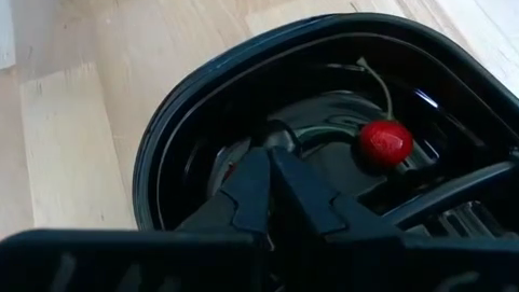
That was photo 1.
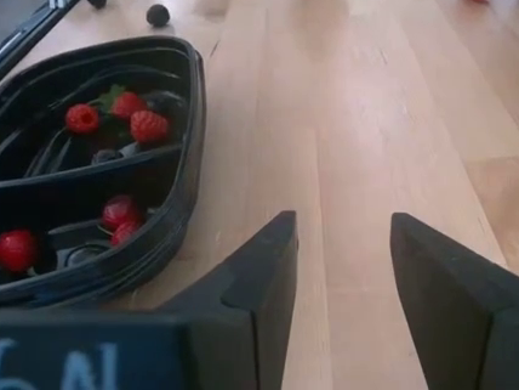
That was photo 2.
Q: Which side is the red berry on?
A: left
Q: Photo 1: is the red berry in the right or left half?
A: right
